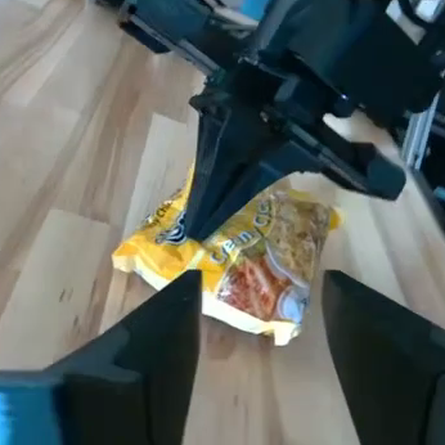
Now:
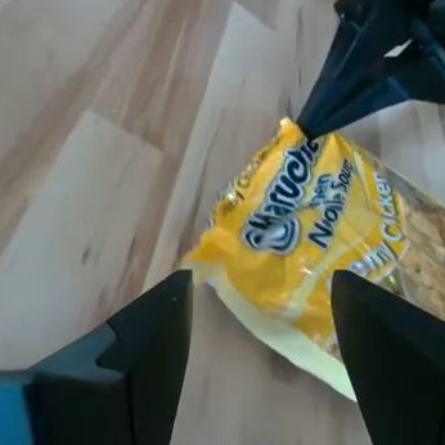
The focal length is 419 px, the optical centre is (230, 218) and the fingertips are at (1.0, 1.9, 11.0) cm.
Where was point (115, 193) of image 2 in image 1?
[77, 256]
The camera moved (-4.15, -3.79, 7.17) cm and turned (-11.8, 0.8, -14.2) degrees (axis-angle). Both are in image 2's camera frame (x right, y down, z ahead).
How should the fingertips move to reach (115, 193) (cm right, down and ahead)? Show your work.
Same point in image 1: (77, 256)
Lens distortion: small
With the camera's turn undone = (77, 256) rotated by (11.8, -0.8, 14.2) degrees = (75, 130)
Disparity in y = 130 - 193 = -63 px
Pixels from centre = 130 - 218 = -88 px
Depth = (focal length × move down - pixels from centre × move ahead) / disparity = (419 × (-3.79) - (-88) × 7.17) / (-63) = (-1588.01 - (-630.96)) / (-63) = -957.05 / (-63) = 15.2 cm
Right of the camera = (x - centre x) × depth / focal length = (115 - 230) × 15.2 / 419 = -4.2 cm
Down from the camera = (y - centre y) × depth / focal length = (193 - 218) × 15.2 / 419 = -0.9 cm
From the fingertips = (right, down, depth) - fingertips = (-4.2, -0.9, 15.2) - (1.0, 1.9, 11.0) = (-5.2, -2.8, 4.2) cm
Would closing now pinch that exact spot? no
